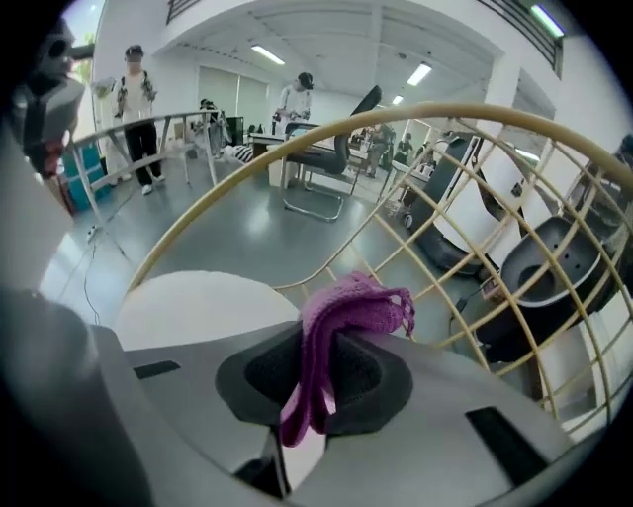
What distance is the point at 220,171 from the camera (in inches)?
65.32

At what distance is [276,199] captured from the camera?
131.7 centimetres

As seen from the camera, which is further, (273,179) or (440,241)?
(273,179)

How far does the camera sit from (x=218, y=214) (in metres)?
1.01

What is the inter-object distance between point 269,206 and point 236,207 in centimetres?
27.0

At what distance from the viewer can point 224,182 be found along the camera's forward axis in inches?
5.70

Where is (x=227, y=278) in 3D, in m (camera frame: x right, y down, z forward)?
(-0.105, 0.034, 0.159)

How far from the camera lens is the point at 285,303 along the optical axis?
0.16m

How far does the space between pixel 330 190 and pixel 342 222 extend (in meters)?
0.66

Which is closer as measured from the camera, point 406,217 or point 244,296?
point 244,296

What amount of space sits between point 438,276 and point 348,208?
101.1 centimetres

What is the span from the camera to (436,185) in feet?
3.46

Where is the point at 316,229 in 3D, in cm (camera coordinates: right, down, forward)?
(-1.5, -14.7, 109.9)

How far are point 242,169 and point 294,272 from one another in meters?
0.69

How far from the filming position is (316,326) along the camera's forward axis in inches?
3.52

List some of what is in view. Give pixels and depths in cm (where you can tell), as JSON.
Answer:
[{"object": "white seat", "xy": [199, 308]}, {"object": "purple cloth", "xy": [341, 318], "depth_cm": 9.5}]

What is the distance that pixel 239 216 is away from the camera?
1044mm

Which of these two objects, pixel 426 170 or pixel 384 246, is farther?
pixel 426 170
